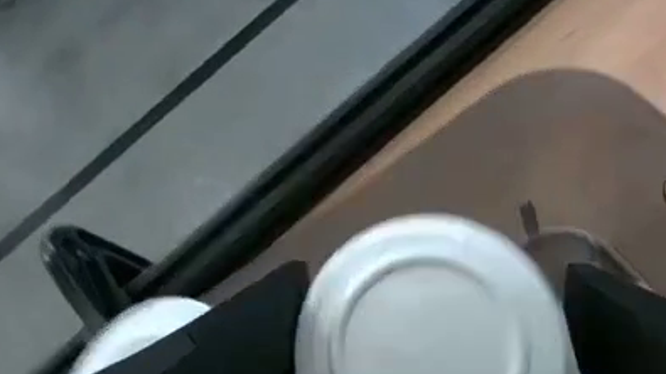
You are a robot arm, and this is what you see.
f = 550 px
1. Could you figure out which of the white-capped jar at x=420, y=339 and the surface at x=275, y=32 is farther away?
The surface at x=275, y=32.
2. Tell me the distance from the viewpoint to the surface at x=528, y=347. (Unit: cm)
8.3 cm.
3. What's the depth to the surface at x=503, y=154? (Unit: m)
0.229 m.
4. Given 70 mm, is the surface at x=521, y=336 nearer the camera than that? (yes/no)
No.
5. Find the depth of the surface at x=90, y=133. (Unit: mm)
1838 mm.
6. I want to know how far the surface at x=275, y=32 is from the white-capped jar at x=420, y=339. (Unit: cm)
170.6 cm.
